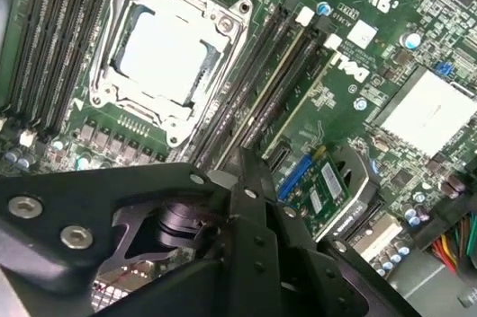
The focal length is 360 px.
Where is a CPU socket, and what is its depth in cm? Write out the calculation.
Pixel: (169, 45)
Opposite edges: (99, 39), (224, 77)
Size in pixels = sqrt((224 - 99)^2 + (77 - 39)^2) = 131 px
Physical size ≈ 7.7 cm
Depth = focal length * physical size / size in pixels = 360 * 7.7 / 131 = 21.2 cm
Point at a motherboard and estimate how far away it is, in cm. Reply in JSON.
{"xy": [365, 83], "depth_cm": 22.0}
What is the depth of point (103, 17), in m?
0.204
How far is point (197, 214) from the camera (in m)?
0.113
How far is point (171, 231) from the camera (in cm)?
10.9
